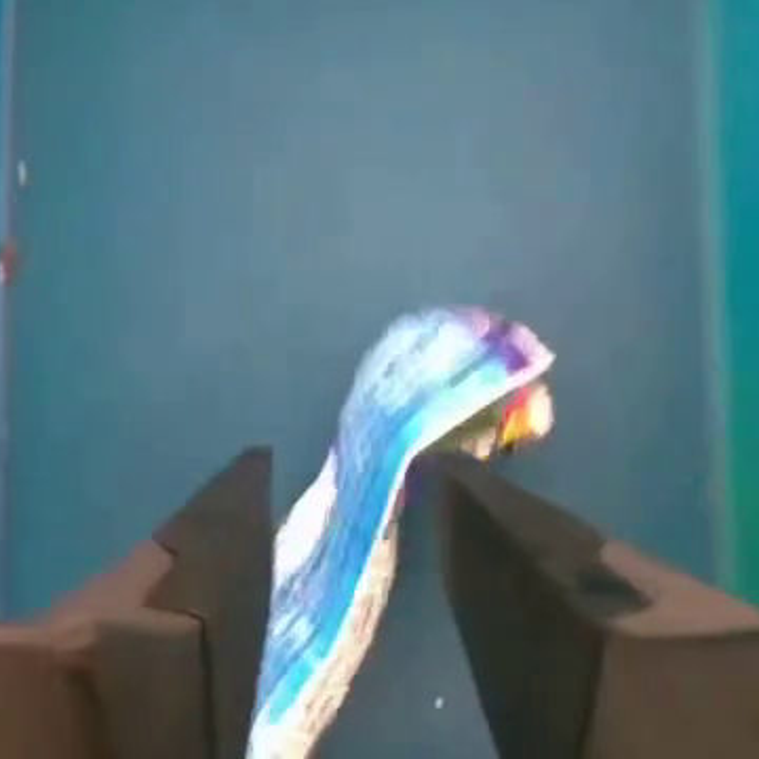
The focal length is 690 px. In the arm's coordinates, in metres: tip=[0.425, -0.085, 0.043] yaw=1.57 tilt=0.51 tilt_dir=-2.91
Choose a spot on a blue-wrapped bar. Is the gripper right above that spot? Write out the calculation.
Blue-wrapped bar: pixel (397, 454)
Where the gripper would land: (353, 489)
Error right in the picture: about 0.008 m
Error up in the picture: about 0.006 m
Picture right, in the arm's axes = (cos(yaw), sin(yaw)) = (cos(1.57), sin(1.57)) = (0.001, 1.000)
Picture up, in the arm's axes = (-sin(yaw), cos(yaw)) = (-1.000, 0.001)
Move = error right * picture right + error up * picture up = 0.008 * (0.001, 1.000) + 0.006 * (-1.000, 0.001) = (-0.006, 0.008) m
New position = tip + move = (0.425, -0.085) + (-0.006, 0.008) = (0.419, -0.077) m
Distance to move = sqrt((-0.006)^2 + 0.008^2) = 0.010 m
Lined up (within 0.02 m)? 0.010 < 0.02, so yes
